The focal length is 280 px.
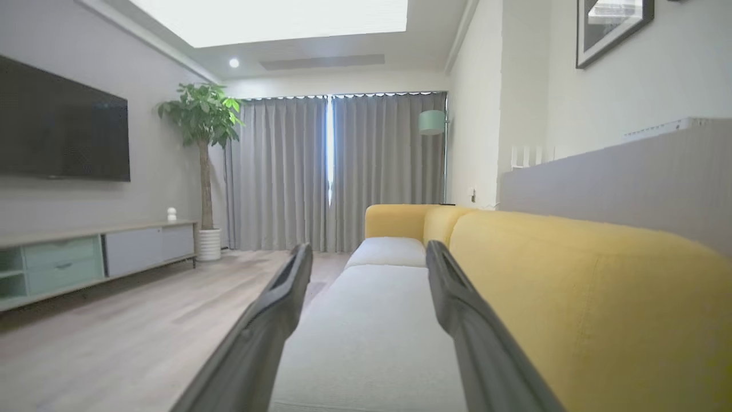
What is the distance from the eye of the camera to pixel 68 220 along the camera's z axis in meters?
1.976

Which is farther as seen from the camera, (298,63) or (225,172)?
(225,172)

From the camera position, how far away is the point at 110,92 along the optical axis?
2248 mm

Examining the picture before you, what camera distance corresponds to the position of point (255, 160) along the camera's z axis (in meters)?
3.760

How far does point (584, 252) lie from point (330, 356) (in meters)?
0.562

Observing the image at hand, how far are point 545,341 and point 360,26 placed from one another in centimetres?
298.8

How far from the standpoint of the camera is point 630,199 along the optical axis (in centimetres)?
71.0

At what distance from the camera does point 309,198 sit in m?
3.733

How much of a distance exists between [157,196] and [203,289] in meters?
1.231

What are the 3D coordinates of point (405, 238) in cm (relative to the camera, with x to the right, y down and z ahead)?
(37.4, 9.1, 269.8)

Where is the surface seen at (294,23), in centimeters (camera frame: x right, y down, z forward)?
(-65.4, -186.0, 250.9)

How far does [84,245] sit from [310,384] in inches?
84.39

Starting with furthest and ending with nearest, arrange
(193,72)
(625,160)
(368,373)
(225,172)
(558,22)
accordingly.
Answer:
(225,172)
(193,72)
(558,22)
(625,160)
(368,373)

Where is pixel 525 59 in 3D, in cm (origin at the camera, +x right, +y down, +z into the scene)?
(91.2, -97.2, 159.0)

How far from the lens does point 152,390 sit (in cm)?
104.7

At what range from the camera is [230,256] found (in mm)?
3470

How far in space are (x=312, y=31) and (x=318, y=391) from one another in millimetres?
3088

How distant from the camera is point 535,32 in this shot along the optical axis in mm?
1570

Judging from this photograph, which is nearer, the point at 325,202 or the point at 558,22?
the point at 558,22

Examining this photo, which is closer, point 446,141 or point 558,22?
point 558,22

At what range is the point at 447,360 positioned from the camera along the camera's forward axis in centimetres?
65.6

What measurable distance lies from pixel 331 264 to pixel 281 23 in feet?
7.715

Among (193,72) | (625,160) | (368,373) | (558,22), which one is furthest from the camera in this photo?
(193,72)
